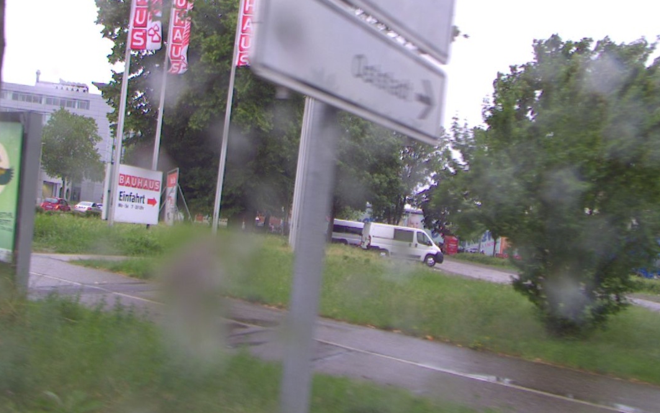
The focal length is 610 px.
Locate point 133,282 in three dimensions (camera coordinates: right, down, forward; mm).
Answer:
(-3922, 1452, 12064)

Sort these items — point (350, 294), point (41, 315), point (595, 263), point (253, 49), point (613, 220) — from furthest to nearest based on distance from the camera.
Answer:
1. point (350, 294)
2. point (595, 263)
3. point (613, 220)
4. point (41, 315)
5. point (253, 49)

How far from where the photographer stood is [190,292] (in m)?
11.5

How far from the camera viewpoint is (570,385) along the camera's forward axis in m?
7.24

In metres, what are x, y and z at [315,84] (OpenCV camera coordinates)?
(-0.08, -0.58, 3.10)

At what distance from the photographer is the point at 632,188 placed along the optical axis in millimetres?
9496

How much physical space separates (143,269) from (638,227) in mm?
9269

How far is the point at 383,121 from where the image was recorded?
12.1 ft

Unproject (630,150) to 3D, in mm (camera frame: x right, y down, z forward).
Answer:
(4142, -725, 8597)

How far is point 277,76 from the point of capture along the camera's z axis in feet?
9.22

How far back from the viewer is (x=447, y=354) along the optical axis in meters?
8.19

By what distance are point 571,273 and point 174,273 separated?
7.71m

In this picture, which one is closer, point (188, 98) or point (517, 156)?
point (517, 156)

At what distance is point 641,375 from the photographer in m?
8.00

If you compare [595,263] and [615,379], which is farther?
[595,263]

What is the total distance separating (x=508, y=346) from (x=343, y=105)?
6.67 metres

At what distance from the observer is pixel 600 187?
9503mm

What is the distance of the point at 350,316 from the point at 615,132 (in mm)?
4950

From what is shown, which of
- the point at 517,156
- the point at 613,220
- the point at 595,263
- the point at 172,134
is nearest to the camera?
the point at 613,220

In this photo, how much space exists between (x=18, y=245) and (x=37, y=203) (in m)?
0.57

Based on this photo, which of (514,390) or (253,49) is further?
(514,390)

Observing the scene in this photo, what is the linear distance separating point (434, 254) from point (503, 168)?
2622 cm

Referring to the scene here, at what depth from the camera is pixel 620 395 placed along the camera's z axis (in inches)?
275
